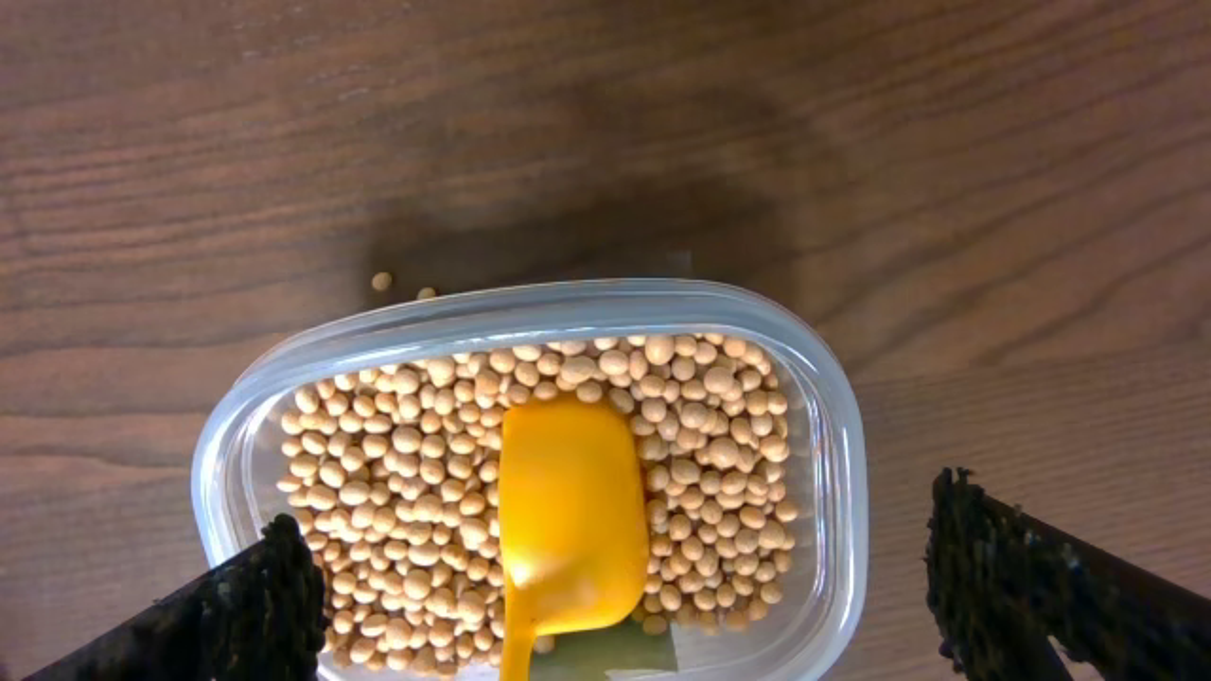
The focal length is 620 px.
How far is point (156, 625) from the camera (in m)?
0.065
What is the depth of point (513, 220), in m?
0.202
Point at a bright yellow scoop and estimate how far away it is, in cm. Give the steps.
Location: (564, 511)
Opposite edges: (571, 396), (574, 630)
Size in pixels = sqrt((574 - 571)^2 + (630 - 396)^2) = 234 px
Real size ≈ 6.0 cm
Distance = focal length * real size / size in pixels = 620 * 6.0 / 234 = 15.9 cm
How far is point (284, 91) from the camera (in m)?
0.190
